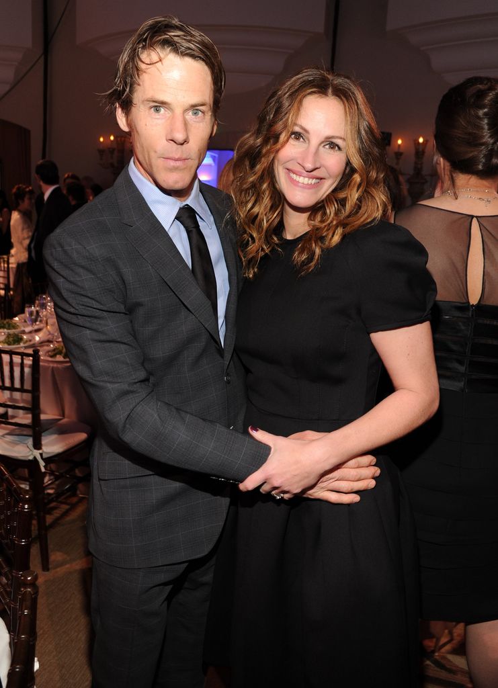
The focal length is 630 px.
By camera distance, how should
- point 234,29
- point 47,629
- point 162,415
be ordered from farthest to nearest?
1. point 234,29
2. point 47,629
3. point 162,415

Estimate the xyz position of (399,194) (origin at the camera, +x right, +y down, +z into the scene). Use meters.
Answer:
(0.78, -0.77, 3.28)

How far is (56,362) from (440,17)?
22.8 feet

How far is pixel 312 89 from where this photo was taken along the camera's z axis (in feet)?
5.15

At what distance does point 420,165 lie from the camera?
842cm

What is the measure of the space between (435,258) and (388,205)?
318 mm

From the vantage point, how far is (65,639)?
2.58 meters

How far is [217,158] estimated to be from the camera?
9680 millimetres

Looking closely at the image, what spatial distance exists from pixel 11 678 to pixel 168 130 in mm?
1140

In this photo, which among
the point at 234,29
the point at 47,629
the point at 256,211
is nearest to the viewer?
the point at 256,211

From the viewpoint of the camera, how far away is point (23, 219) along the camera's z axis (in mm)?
8062

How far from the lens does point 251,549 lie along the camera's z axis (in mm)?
1618

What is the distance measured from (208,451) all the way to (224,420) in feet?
0.59

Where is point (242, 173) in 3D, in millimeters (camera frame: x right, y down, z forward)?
(-18, -501, 1862)

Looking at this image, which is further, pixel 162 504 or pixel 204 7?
pixel 204 7

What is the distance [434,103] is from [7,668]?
8.69 meters

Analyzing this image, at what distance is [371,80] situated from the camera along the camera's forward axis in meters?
8.91

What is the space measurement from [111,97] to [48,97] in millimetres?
10147

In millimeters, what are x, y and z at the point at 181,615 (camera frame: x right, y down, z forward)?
(-196, 795, 1851)

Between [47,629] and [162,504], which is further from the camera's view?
[47,629]

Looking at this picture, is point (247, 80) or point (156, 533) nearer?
point (156, 533)

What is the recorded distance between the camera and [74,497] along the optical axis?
3.79 meters

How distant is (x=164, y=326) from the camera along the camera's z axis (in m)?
1.48
